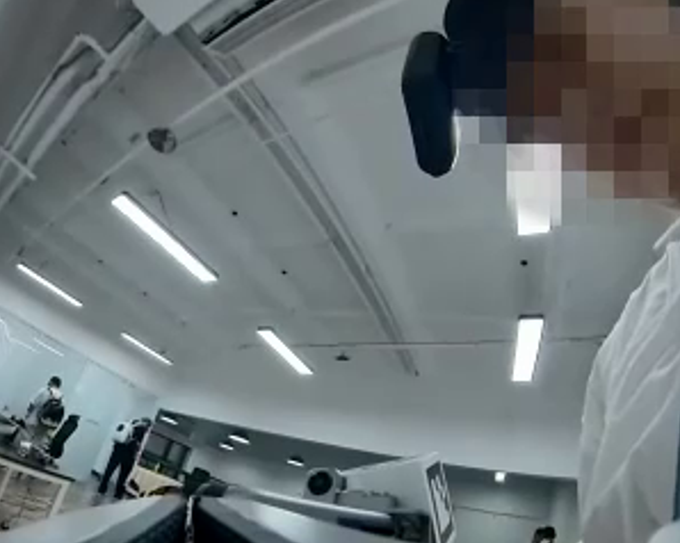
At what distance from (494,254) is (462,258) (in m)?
0.277

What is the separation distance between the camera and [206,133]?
8.841 feet

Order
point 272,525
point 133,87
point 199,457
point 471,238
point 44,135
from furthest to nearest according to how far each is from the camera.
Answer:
point 199,457, point 471,238, point 133,87, point 44,135, point 272,525

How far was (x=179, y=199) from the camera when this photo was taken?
3285 mm

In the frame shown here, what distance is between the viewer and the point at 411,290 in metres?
3.751

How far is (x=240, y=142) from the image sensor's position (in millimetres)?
2746

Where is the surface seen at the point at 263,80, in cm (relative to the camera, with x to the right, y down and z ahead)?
(-42.6, -130.0, 224.6)

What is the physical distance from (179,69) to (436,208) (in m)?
2.228

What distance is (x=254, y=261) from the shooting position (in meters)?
3.877

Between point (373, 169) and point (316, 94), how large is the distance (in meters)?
0.700

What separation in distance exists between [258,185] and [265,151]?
1.820 ft

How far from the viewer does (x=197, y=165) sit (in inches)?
116.62

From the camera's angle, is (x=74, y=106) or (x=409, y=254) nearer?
(x=74, y=106)

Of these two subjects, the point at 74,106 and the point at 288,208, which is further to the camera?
the point at 288,208

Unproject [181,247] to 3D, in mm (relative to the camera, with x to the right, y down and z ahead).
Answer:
(-1314, -242, 2751)

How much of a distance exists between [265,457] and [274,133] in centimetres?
433.7

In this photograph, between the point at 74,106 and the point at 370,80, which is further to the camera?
the point at 370,80

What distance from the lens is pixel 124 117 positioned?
2613 millimetres

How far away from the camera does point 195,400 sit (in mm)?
4603

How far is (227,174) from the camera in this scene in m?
3.011

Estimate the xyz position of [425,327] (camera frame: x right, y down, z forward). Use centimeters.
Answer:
(99.8, 61.9, 418.5)

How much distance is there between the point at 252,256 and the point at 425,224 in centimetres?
183.9

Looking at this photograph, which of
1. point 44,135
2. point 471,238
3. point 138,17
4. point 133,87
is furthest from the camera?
point 471,238
